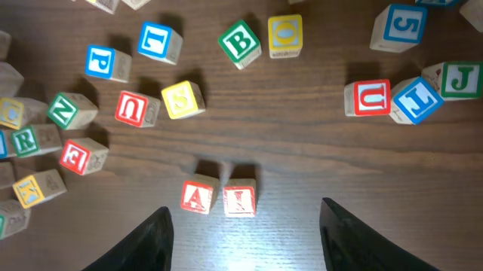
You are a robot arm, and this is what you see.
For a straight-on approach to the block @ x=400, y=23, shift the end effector 13.4 cm right and 7.1 cm up.
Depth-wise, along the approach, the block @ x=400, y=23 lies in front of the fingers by 15.3 cm.
